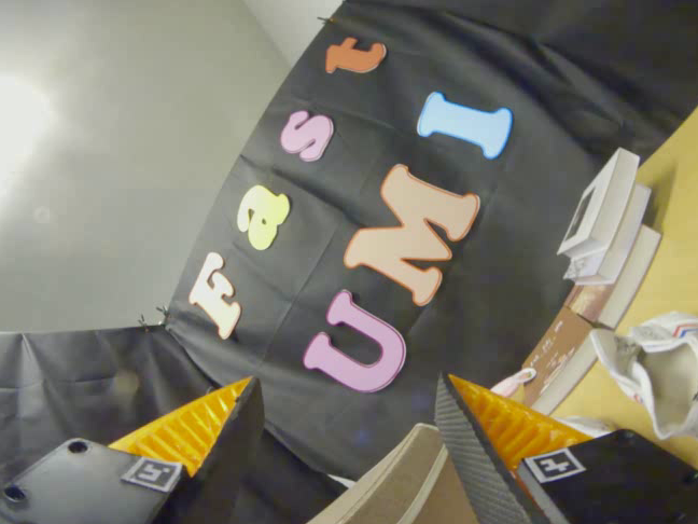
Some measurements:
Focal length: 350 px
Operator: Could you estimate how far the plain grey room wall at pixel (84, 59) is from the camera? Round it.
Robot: 101 cm or so.
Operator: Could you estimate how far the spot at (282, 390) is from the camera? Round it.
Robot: 109 cm or so.
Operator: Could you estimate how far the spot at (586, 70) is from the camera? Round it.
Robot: 69 cm or so.
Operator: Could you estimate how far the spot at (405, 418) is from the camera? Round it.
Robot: 93 cm or so.
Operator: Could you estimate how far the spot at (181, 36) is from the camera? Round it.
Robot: 129 cm or so.
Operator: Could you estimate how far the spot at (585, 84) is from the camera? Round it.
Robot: 72 cm or so.
